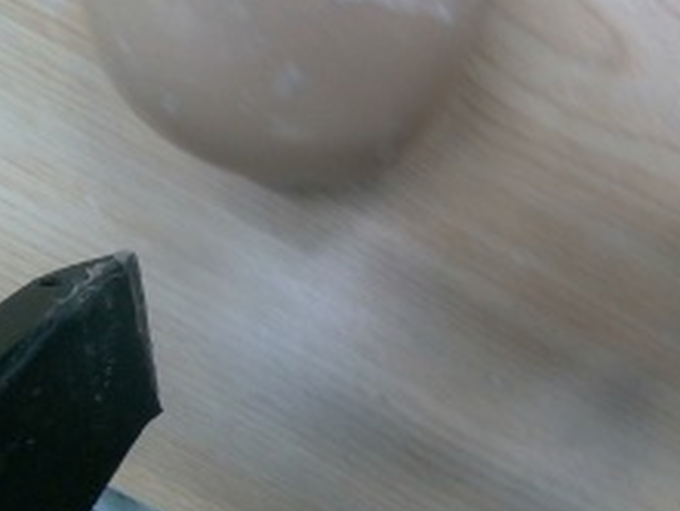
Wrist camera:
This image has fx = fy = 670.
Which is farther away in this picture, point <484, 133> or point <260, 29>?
point <484, 133>
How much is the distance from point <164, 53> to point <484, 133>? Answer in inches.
1.9 inches
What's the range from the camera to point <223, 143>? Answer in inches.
3.7 inches
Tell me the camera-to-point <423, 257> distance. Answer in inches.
4.6 inches
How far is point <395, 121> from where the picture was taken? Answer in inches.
3.5 inches
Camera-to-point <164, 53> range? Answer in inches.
3.5 inches
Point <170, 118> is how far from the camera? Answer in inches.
3.7 inches
